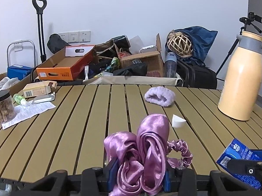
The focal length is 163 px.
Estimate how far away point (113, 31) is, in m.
1.066
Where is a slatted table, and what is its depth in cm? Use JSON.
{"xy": [75, 128], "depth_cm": 41.5}
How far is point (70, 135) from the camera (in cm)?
38.5
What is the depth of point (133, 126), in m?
0.441
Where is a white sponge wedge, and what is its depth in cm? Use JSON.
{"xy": [178, 121], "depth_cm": 44.7}
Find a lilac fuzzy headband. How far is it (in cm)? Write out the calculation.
Location: (159, 96)
Endpoints: (147, 91), (174, 100)
Size in pixels = √((174 - 147)² + (100 - 91)²) = 28 px
Real size ≈ 9.9 cm
Depth = focal length × real size / size in pixels = 163 × 9.9 / 28 = 57.6 cm
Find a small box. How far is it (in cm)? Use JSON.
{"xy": [39, 88], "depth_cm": 56.8}
